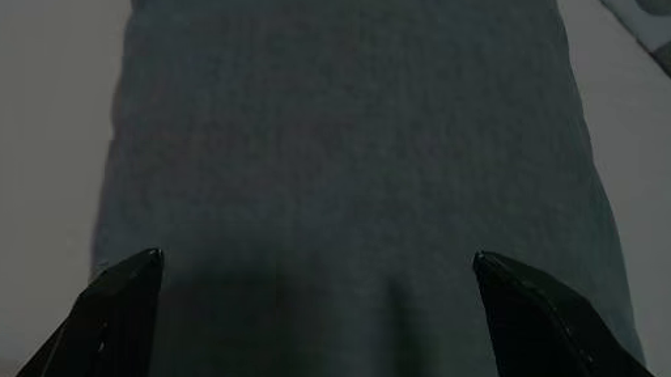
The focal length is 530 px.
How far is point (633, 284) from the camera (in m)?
0.214
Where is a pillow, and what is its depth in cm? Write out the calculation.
Pixel: (342, 138)
Opposite edges: (100, 202), (608, 202)
Apparent span = 608 − 100 = 508 px
Actual span ≈ 21.3 cm
Depth = focal length × actual span / apparent span = 530 × 21.3 / 508 = 22.2 cm
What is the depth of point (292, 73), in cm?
21.5
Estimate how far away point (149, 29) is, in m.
0.243
